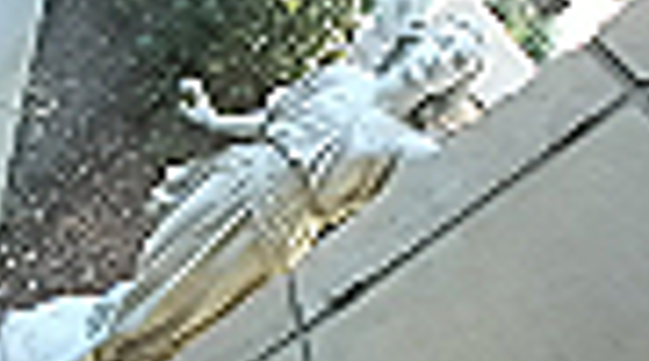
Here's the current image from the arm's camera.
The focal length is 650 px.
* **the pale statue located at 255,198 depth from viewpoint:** 41.6 in
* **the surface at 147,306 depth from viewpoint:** 47.3 in
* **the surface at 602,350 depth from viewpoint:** 17.8 in
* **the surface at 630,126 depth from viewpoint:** 20.4 in
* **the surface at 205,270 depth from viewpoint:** 44.1 in
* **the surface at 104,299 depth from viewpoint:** 53.4 in
